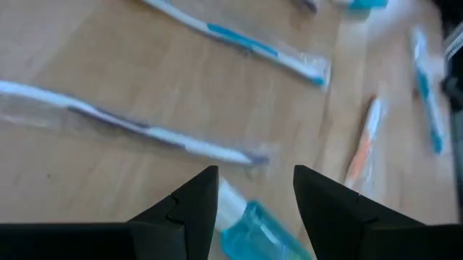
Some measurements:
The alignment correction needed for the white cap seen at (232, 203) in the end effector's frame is 1.1 cm to the left and 3.3 cm down.
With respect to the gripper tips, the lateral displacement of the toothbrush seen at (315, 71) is 6.4 cm to the right.
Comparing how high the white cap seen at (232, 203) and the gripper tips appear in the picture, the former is lower.
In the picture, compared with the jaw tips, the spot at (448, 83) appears higher.
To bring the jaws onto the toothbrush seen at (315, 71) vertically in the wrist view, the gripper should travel 3.5 cm up.
